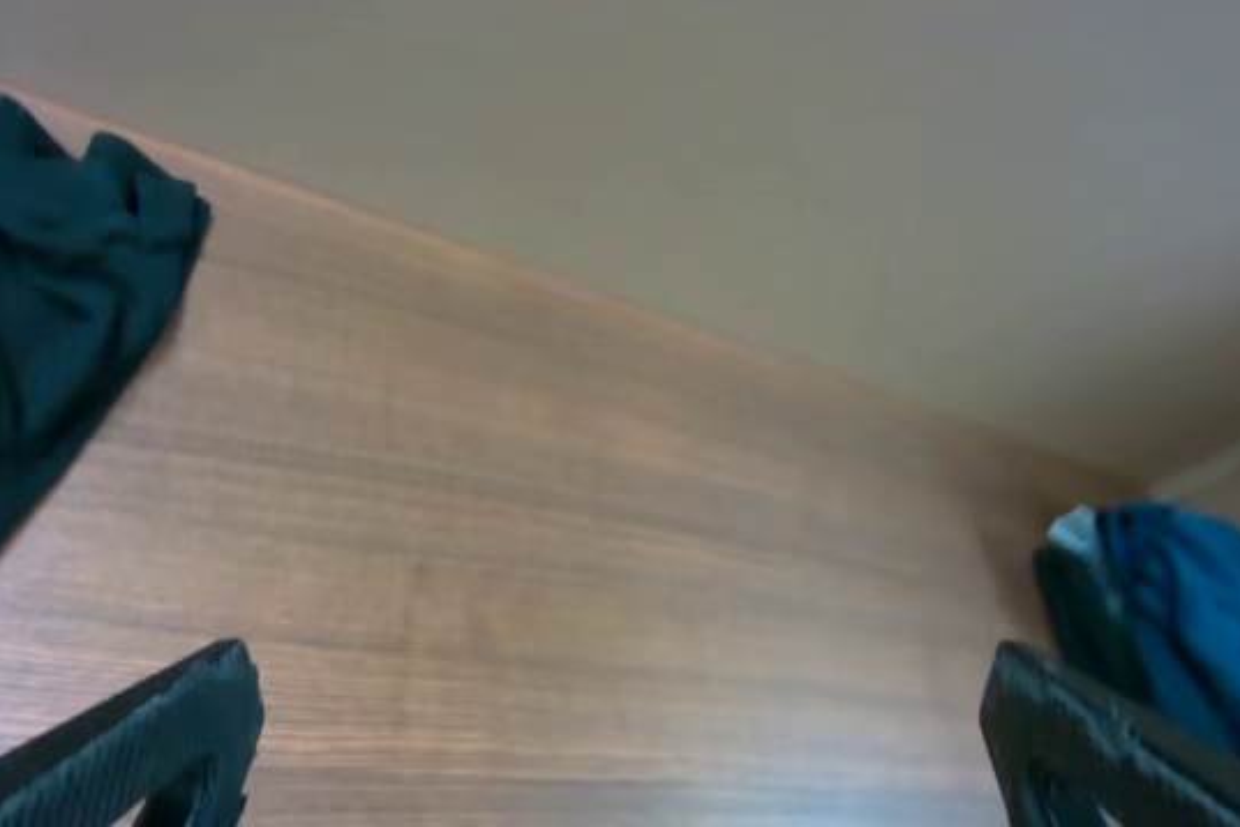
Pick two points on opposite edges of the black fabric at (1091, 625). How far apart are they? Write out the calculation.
Real size ~ 4.9 cm
Opposite edges: (1057, 641), (1112, 617)
Size in pixels = sqrt((1112 - 1057)**2 + (641 - 617)**2) = 60 px
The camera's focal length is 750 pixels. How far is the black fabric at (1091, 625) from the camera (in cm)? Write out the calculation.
Depth = focal length * real size / size in pixels = 750 * 4.9 / 60 = 61.3 cm
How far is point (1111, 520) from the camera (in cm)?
64.9
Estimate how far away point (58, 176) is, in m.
0.38
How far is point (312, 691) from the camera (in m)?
0.32
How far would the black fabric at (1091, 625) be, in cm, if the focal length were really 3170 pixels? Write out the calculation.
Depth = focal length * real size / size in pixels = 3170 * 4.9 / 60 = 258.9 cm
